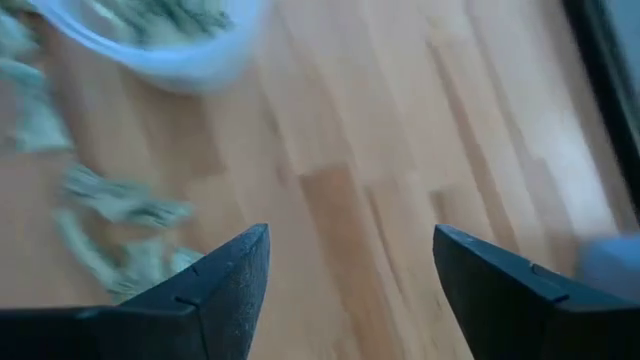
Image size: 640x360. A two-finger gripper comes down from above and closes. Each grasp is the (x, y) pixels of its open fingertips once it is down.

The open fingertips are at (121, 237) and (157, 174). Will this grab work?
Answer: Yes

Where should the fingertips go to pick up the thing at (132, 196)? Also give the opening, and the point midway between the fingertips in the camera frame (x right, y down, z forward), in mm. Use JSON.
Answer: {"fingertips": [[110, 236], [139, 165]], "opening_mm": 47, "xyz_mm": [-123, 12, 202]}

